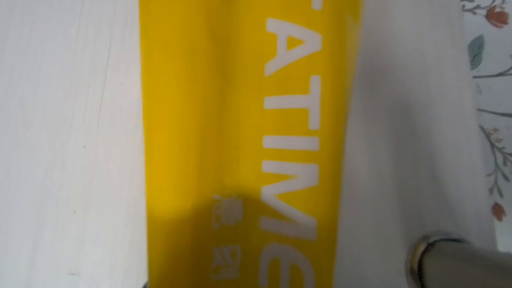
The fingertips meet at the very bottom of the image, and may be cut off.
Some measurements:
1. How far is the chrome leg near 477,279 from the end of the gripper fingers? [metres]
0.076 meters
